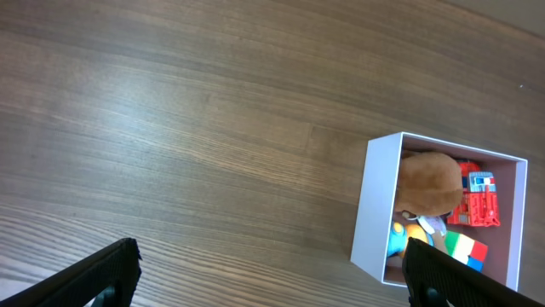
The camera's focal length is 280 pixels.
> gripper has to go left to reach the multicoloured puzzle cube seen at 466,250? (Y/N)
N.
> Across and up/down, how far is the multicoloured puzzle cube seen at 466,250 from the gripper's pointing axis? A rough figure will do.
You'd move 11 inches to the right and 9 inches down.
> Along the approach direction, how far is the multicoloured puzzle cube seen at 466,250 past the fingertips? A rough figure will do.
About 9 inches along the axis.
